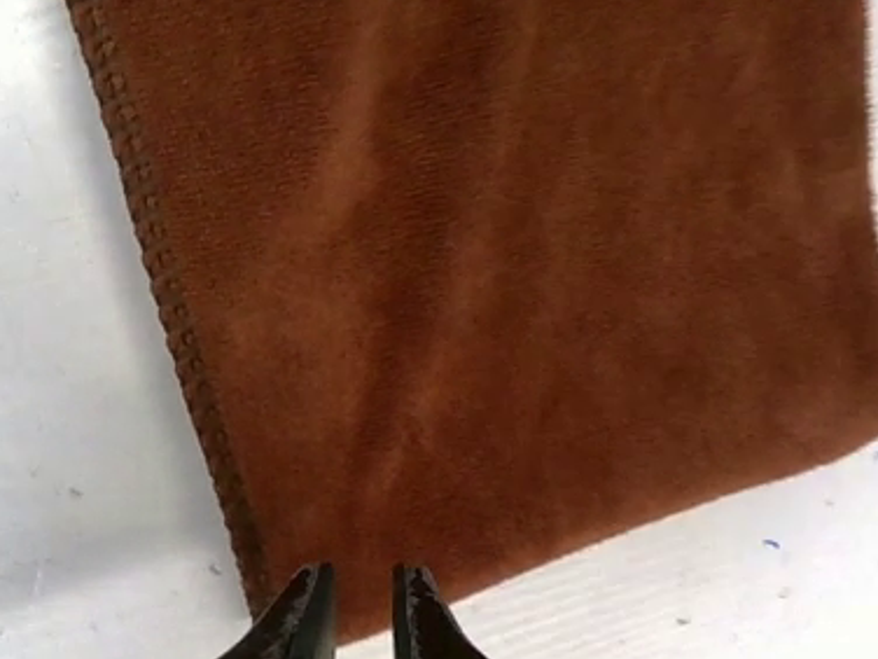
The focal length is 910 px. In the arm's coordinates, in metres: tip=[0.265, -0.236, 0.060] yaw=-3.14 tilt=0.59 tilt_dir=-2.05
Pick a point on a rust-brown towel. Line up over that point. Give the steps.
Rust-brown towel: pixel (491, 139)
Going straight down, the gripper lands at: (320, 495)
Gap right in the picture ≈ 0.034 m
Gap up in the picture ≈ 0.067 m
Picture right, in the arm's axes = (cos(yaw), sin(yaw)) = (cos(-3.14), sin(-3.14)) = (-1.000, -0.002)
Picture up, in the arm's axes = (-sin(yaw), cos(yaw)) = (0.002, -1.000)
Move = gap right * picture right + gap up * picture up = 0.034 * (-1.000, -0.002) + 0.067 * (0.002, -1.000) = (-0.034, -0.067) m
Target = tip + move = (0.265, -0.236) + (-0.034, -0.067) = (0.231, -0.303) m
Length of the move = sqrt((-0.034)^2 + (-0.067)^2) = 0.075 m
Lined up to begin with (within 0.02 m)? 0.075 >= 0.02, so no
